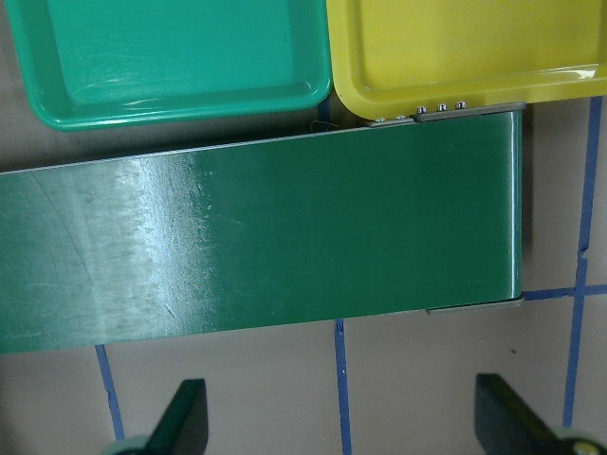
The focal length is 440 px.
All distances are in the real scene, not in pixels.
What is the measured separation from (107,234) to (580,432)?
52.3 cm

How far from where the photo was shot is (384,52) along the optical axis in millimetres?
372

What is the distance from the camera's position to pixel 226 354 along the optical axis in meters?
0.452

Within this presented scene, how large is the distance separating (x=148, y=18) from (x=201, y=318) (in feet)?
0.827

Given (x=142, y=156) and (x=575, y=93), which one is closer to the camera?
(x=142, y=156)

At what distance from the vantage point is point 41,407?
1.546 ft

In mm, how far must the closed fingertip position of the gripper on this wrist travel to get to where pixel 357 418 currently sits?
349

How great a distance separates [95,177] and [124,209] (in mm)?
32

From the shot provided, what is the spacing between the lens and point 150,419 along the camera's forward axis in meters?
0.475

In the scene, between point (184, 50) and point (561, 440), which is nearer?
point (561, 440)

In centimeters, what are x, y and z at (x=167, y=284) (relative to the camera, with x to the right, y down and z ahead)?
(-11.1, 4.6, 35.6)

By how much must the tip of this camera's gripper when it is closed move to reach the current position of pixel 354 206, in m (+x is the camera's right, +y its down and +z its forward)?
(0.026, -0.074, 0.179)

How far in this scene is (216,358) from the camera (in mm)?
454

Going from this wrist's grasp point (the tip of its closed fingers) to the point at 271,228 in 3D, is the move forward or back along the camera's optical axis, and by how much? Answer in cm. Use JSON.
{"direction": "forward", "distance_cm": 18.4}

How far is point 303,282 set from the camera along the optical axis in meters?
0.355

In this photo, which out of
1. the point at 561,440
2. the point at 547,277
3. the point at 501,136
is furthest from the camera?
the point at 547,277

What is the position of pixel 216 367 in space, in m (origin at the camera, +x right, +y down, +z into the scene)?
(-0.092, 0.145, 0.456)

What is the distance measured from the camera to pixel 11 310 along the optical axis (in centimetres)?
36.1

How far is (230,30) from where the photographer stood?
0.367 meters

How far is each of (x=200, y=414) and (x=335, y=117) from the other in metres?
0.300

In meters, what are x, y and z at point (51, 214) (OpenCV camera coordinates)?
(-0.196, -0.010, 0.341)

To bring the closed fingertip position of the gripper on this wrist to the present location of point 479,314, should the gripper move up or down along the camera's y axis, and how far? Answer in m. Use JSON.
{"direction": "down", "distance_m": 0.029}

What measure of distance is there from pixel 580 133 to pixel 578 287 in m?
0.151

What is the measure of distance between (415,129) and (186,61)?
0.659 feet

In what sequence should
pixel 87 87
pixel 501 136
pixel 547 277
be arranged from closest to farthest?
pixel 501 136 → pixel 87 87 → pixel 547 277

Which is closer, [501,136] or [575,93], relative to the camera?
[501,136]

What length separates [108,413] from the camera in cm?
47.3
